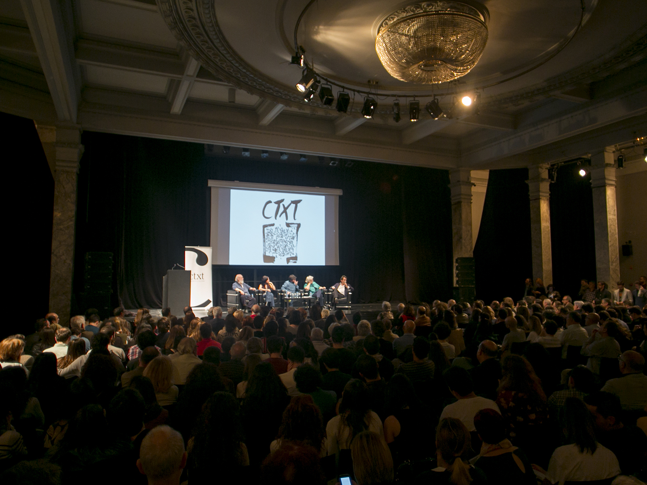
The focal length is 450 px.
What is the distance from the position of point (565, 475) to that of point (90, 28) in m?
7.30

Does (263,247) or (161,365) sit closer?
(161,365)

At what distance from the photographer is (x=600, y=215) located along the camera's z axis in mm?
9463

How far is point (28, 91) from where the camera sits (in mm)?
7539

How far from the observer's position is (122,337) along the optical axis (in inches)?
191

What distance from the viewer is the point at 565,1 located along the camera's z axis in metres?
4.93

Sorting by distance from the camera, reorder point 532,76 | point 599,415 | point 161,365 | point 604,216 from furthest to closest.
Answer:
point 604,216 > point 532,76 > point 161,365 > point 599,415

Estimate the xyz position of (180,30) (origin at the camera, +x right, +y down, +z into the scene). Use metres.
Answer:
(-1.68, -2.50, 5.28)

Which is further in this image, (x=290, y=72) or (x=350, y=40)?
(x=290, y=72)

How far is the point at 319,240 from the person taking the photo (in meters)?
12.4

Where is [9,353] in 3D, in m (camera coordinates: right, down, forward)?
(-2.37, 0.84, 3.43)

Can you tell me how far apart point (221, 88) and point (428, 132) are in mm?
4448

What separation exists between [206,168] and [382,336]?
8.28 m

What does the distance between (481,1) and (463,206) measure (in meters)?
6.91

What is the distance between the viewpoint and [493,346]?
11.6 ft

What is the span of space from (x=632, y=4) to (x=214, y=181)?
8962 millimetres

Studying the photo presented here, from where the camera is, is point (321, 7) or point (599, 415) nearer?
point (599, 415)

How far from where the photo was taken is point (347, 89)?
7164 millimetres

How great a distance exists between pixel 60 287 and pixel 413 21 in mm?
7002

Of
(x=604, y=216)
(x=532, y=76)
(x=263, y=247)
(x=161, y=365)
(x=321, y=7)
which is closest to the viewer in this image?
(x=161, y=365)

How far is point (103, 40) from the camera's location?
6.62m

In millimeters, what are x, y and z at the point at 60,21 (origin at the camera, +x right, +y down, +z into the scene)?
(-3018, -2543, 5202)

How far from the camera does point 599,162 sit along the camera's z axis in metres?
9.52
